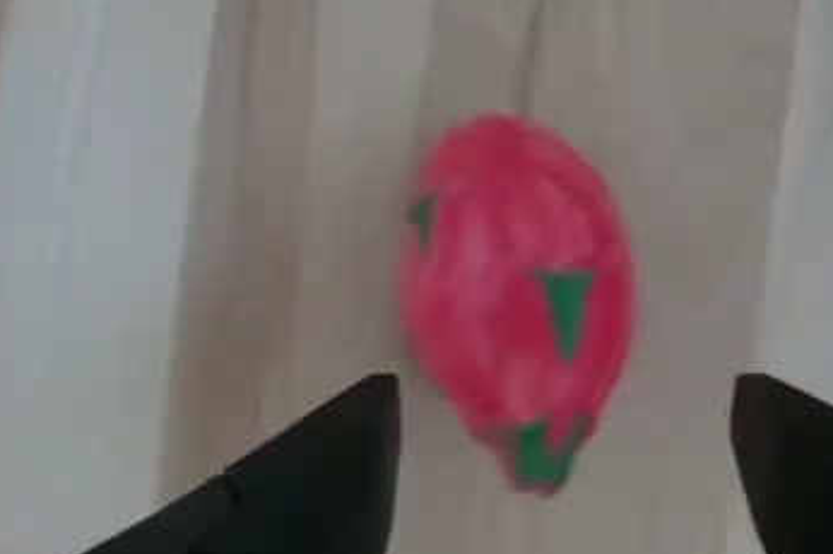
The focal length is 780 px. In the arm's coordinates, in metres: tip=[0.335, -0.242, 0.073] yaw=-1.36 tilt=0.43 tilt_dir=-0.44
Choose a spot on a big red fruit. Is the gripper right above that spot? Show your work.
Big red fruit: pixel (521, 309)
Spot straight below the gripper: (509, 382)
Error right in the image ≈ 0.002 m
Error up in the image ≈ 0.013 m
Image right, in the arm's axes = (cos(yaw), sin(yaw)) = (cos(-1.36), sin(-1.36)) = (0.209, -0.978)
Image up, in the arm's axes = (-sin(yaw), cos(yaw)) = (0.978, 0.209)
Move = error right × image right + error up × image up = 0.002 × (0.209, -0.978) + 0.013 × (0.978, 0.209) = (0.013, 0.001) m
Goal = tip + move = (0.335, -0.242) + (0.013, 0.001) = (0.348, -0.241) m
Length of the move = √(0.013² + 0.001²) = 0.013 m
Lined up (within 0.02 m)? 0.013 < 0.02, so yes
